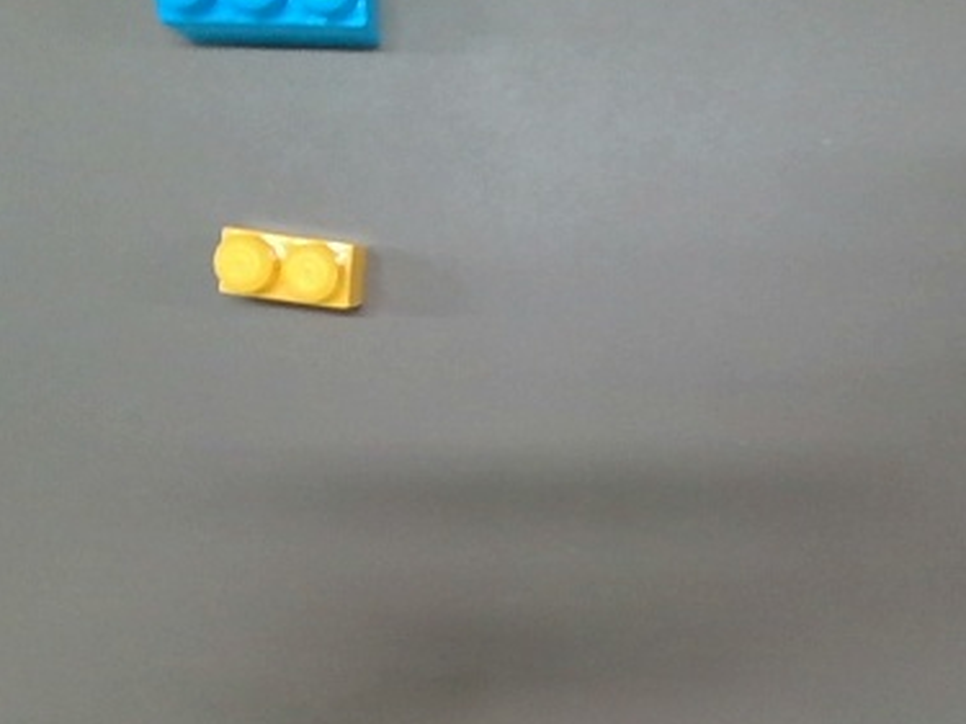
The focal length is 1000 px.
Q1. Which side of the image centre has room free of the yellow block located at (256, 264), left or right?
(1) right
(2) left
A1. (1) right

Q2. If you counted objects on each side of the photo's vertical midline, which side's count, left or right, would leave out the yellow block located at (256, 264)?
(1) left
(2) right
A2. (2) right

